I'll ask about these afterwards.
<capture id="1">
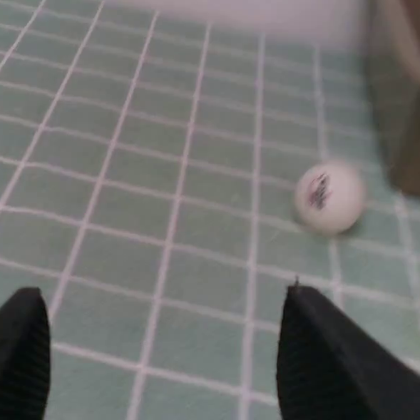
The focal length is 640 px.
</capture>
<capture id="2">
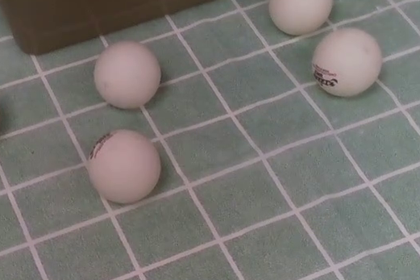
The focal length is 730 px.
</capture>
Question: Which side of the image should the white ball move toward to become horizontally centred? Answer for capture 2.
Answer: right

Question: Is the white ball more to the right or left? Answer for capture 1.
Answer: right

